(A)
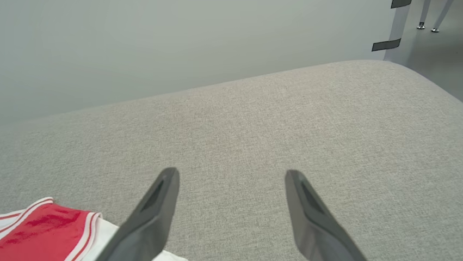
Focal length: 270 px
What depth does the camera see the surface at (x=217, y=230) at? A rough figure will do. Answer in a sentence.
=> The distance between the lens and the surface at (x=217, y=230) is 221 millimeters.
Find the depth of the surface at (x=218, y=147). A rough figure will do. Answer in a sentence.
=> By my estimate, the surface at (x=218, y=147) is 305 millimeters from the camera.
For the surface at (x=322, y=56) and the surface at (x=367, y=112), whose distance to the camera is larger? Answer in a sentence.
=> Given the surface at (x=322, y=56) and the surface at (x=367, y=112), the farther one from the lens is the surface at (x=322, y=56).
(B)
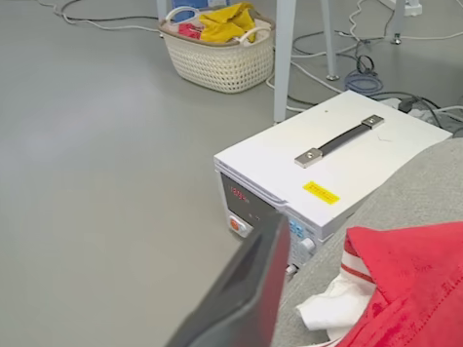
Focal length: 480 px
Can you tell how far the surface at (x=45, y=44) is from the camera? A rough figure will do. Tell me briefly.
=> The surface at (x=45, y=44) is at a depth of 1882 millimeters.
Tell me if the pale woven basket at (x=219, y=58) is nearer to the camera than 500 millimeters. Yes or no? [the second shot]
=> no
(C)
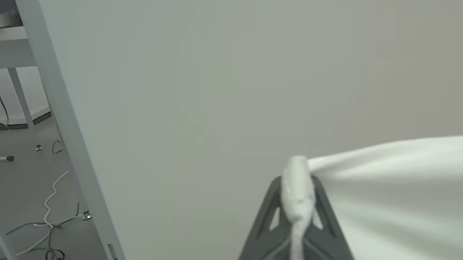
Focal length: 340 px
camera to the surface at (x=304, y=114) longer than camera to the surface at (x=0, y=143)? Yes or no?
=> no
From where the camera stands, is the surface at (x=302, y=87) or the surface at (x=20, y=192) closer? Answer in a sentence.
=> Looking at the surface at (x=302, y=87) and the surface at (x=20, y=192), the camera sits closer to the surface at (x=302, y=87).
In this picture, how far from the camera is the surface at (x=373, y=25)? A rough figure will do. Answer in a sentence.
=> In this image, the depth of the surface at (x=373, y=25) is roughly 329 millimeters.
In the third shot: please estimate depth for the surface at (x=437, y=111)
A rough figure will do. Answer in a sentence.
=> The z-distance from the camera to the surface at (x=437, y=111) is 345 millimeters.
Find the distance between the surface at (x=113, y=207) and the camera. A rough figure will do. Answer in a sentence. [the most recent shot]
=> The z-distance from the camera to the surface at (x=113, y=207) is 481 millimeters.
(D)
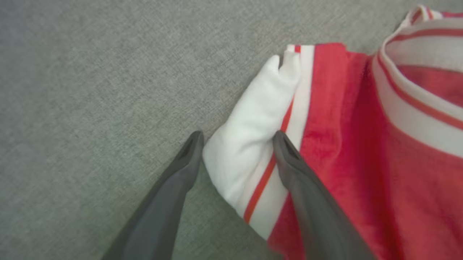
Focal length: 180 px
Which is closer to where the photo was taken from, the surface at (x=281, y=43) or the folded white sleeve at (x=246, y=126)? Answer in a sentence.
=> Of the folded white sleeve at (x=246, y=126) and the surface at (x=281, y=43), the one nearer the lens is the folded white sleeve at (x=246, y=126).
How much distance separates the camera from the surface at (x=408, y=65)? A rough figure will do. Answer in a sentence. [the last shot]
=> The range from the camera to the surface at (x=408, y=65) is 81 millimeters.
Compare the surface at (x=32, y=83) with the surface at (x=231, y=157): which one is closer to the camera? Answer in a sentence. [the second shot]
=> The nearer to the camera, of the surface at (x=32, y=83) and the surface at (x=231, y=157), is the surface at (x=231, y=157).
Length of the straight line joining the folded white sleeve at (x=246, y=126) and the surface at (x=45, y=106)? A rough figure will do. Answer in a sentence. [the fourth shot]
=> The 3D distance between the folded white sleeve at (x=246, y=126) and the surface at (x=45, y=106) comes to 110 millimeters.
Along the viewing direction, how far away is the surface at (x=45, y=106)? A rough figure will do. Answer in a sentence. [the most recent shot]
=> By my estimate, the surface at (x=45, y=106) is 92 millimeters from the camera.
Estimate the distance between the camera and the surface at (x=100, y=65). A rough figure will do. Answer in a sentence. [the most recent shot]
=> The photo places the surface at (x=100, y=65) at a depth of 97 millimeters.
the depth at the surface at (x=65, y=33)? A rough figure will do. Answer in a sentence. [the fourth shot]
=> Along the camera's viewing axis, the surface at (x=65, y=33) is 97 millimeters out.
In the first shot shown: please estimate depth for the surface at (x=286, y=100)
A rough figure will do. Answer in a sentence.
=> Looking through the camera, the surface at (x=286, y=100) is about 371 millimeters away.
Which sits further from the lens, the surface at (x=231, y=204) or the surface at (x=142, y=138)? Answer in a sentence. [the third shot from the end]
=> In terms of distance to the camera, between the surface at (x=142, y=138) and the surface at (x=231, y=204) the larger belongs to the surface at (x=142, y=138).
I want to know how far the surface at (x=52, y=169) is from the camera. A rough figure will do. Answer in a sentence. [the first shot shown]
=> The surface at (x=52, y=169) has a depth from the camera of 305 millimeters.
